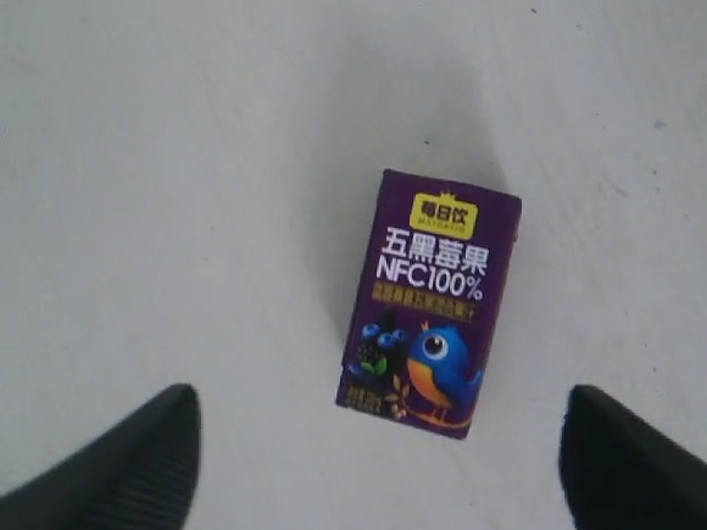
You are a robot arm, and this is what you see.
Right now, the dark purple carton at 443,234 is 10.4 centimeters from the gripper tips.
